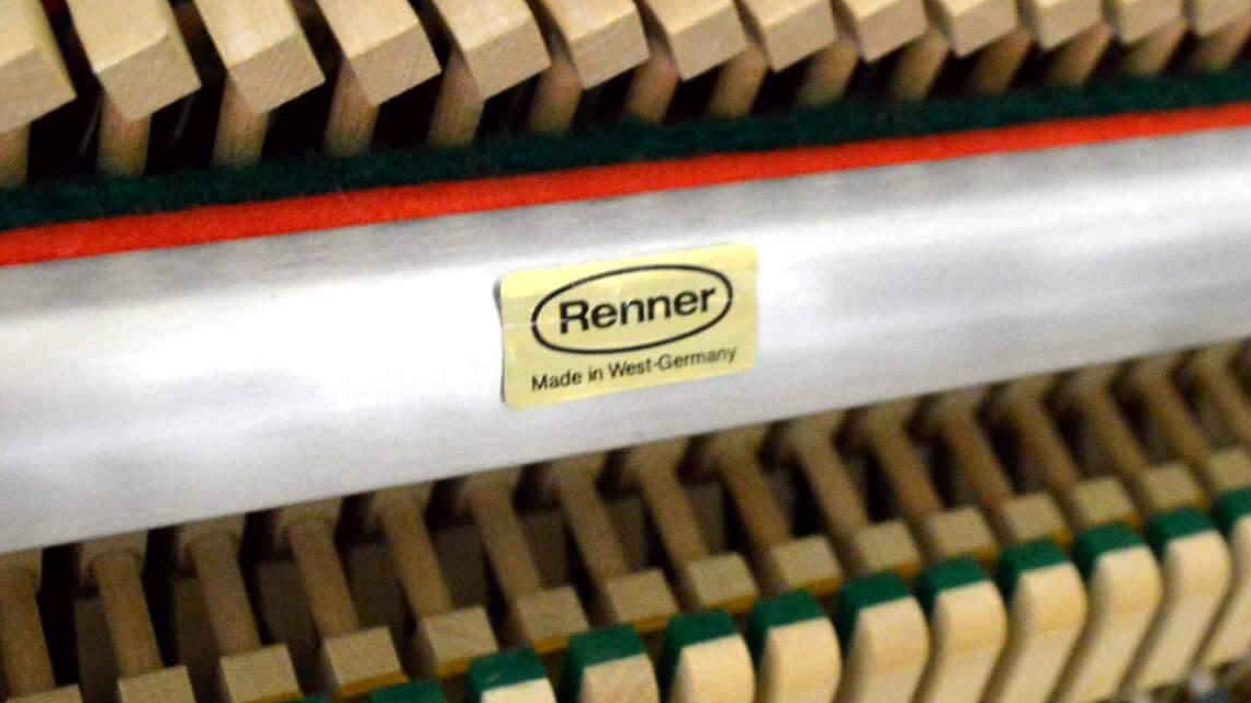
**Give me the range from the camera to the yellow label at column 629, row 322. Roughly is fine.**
roughly 13 in

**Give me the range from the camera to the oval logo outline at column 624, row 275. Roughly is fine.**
roughly 13 in

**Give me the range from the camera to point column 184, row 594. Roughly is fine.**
roughly 14 in

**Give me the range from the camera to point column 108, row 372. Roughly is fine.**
roughly 12 in

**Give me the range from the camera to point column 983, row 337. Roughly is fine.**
roughly 14 in

